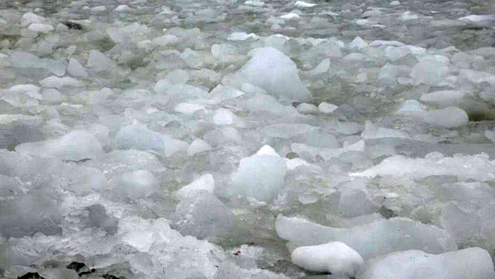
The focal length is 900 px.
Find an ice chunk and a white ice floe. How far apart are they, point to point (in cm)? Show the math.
Ice chunk: pixel (368, 236), depth: about 454.9 cm
White ice floe: pixel (328, 258), depth: about 440.5 cm
Gap across the image: about 23.5 cm
Depth gap = 454.9 - 440.5 = 14.4 cm
Distance = sqrt(gap across the image^2 + depth gap^2) = sqrt(23.5^2 + 14.4^2) = 27.6 cm
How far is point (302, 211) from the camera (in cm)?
499.7
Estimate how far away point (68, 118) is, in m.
6.515
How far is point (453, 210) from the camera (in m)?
4.733
